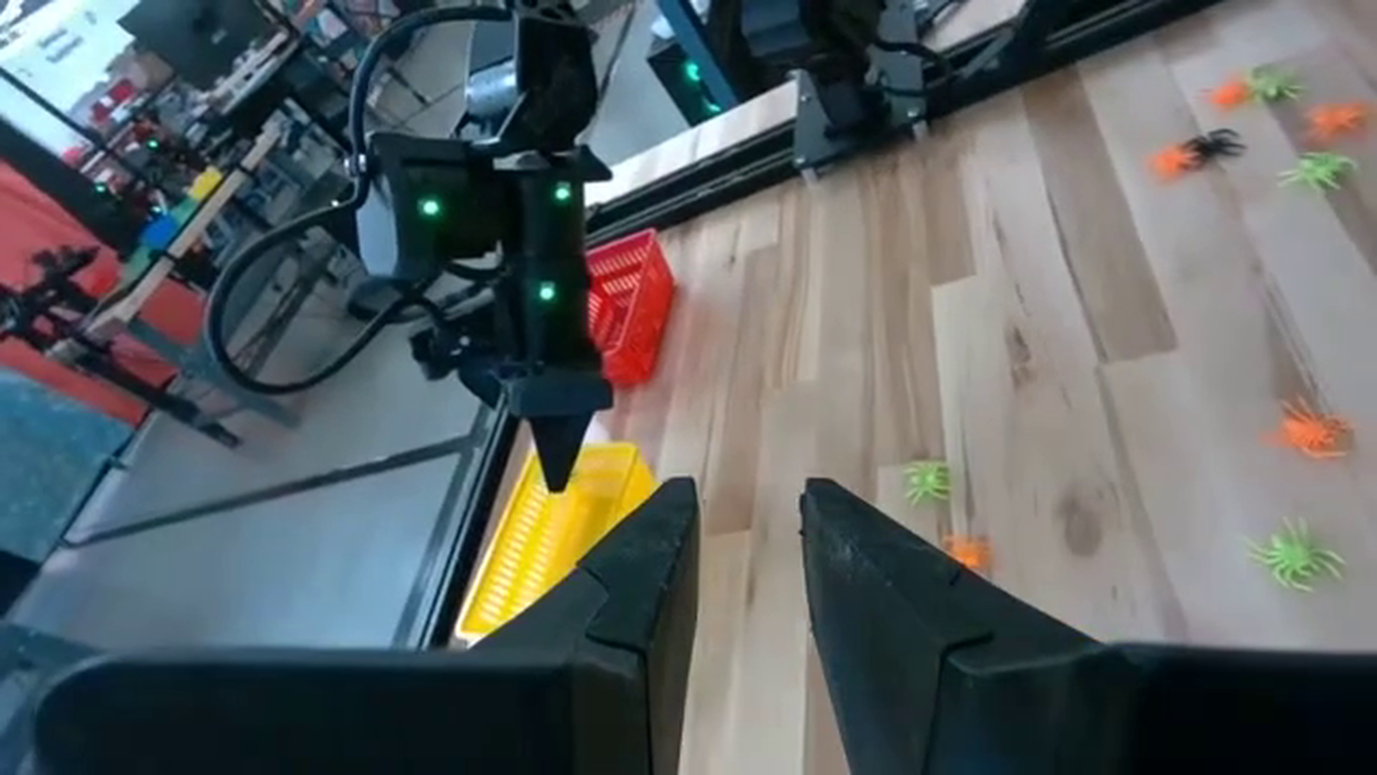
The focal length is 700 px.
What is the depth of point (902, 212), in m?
0.58
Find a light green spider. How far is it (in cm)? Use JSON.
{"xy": [1294, 556], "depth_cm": 30.7}
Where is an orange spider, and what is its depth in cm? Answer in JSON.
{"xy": [1313, 431], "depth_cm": 32.9}
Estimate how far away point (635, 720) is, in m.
0.05
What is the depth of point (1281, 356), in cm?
35.6
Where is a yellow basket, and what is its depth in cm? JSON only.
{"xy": [551, 526], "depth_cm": 55.6}
